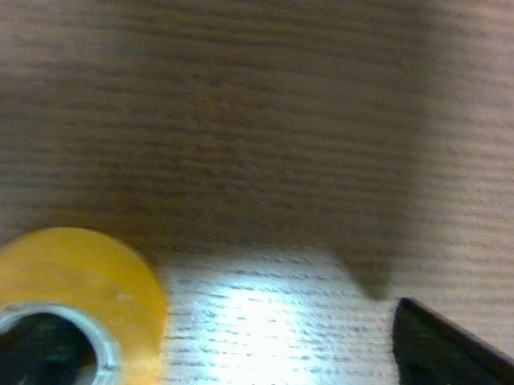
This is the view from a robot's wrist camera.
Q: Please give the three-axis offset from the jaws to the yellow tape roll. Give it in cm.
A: 3.6 left, 2.5 up, 1.1 back
